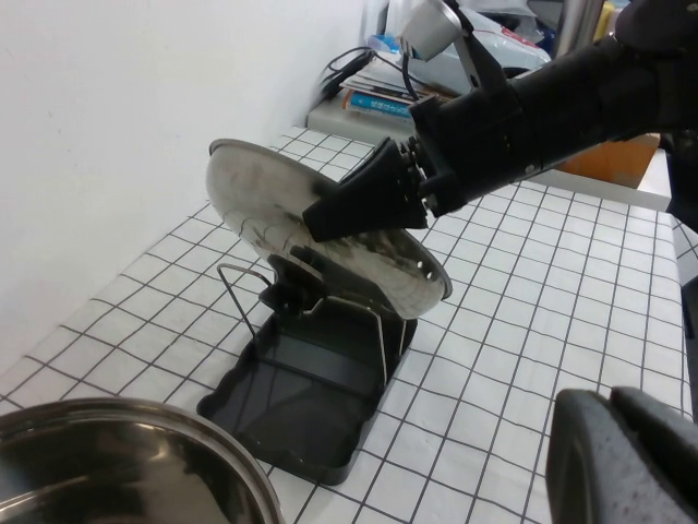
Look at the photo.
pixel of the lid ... (x=327, y=247)
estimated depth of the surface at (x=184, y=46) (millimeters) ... 713
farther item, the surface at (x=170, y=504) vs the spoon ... not in view
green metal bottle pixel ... no green metal bottle in this image
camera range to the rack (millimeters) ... 610
